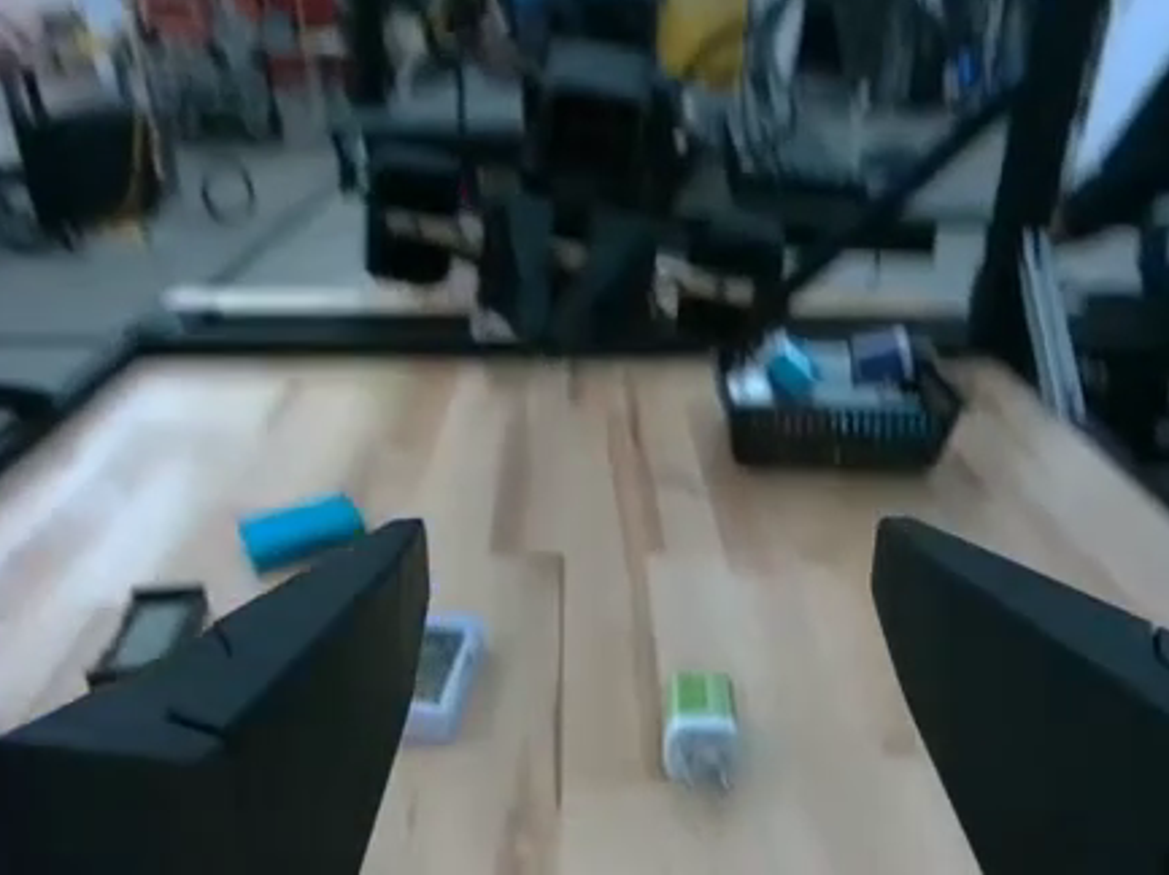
From the camera, how far is the black tray, in m? Format: JSON
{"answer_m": 0.544}

Of the two, the green block at pixel (703, 730) and the teal block at pixel (303, 530), which one is farther back? Format: JSON
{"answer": "teal block"}

how long the green block at pixel (703, 730) in real life
In m, please. Format: JSON
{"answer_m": 0.043}

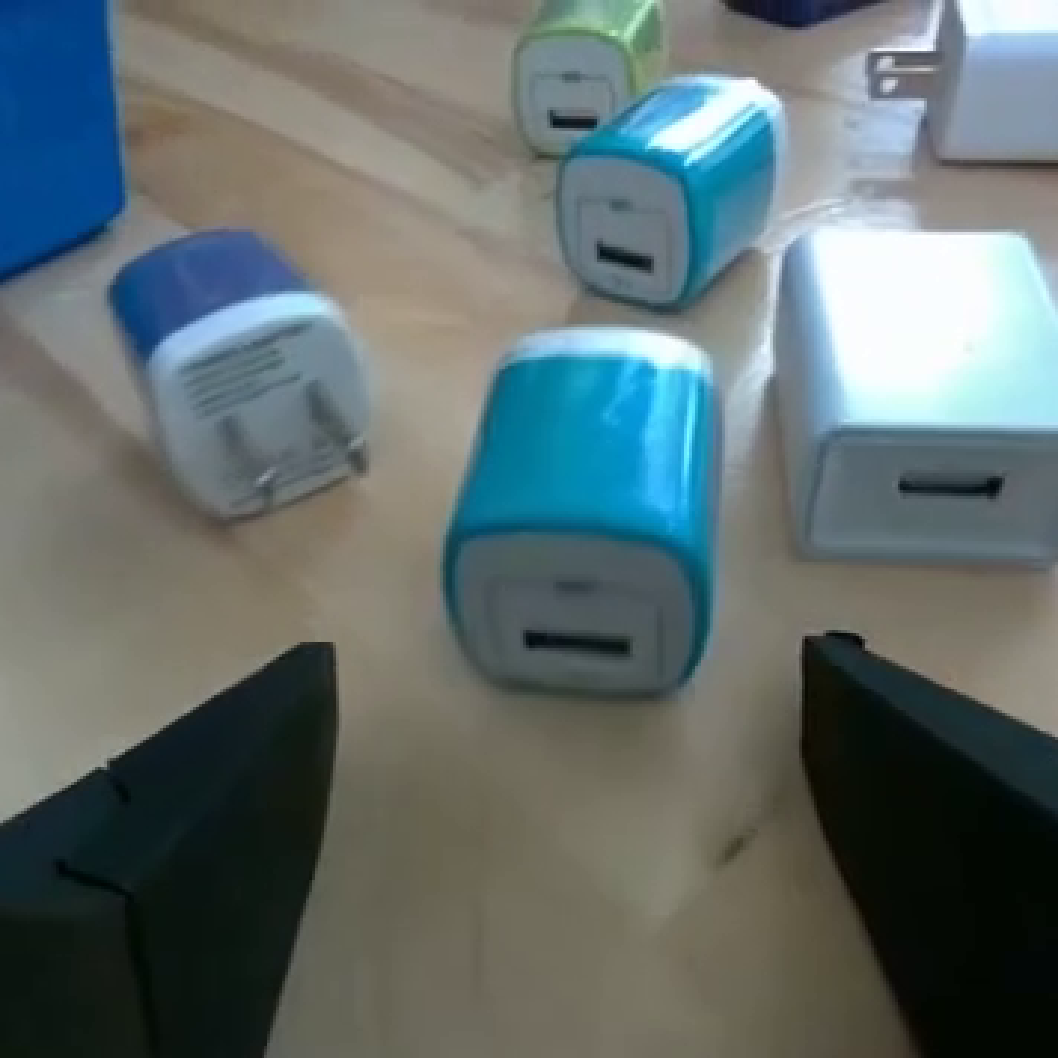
From the camera, how far is the teal block at pixel (578, 509), in m? Format: JSON
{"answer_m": 0.098}

how long the teal block at pixel (578, 509) in real life
In m, please. Format: JSON
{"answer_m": 0.043}

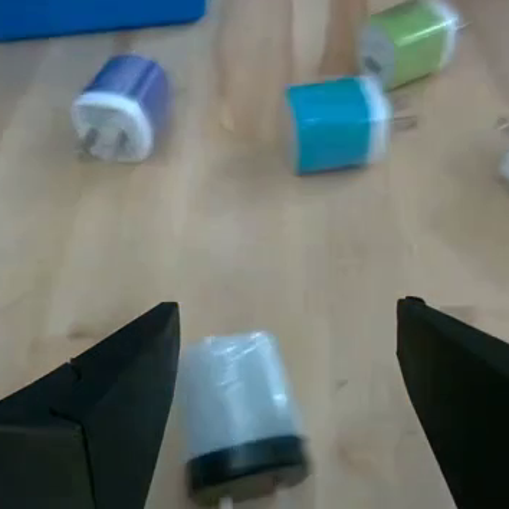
From the camera, how far is the purple block at pixel (120, 108), in m? Format: JSON
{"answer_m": 0.177}

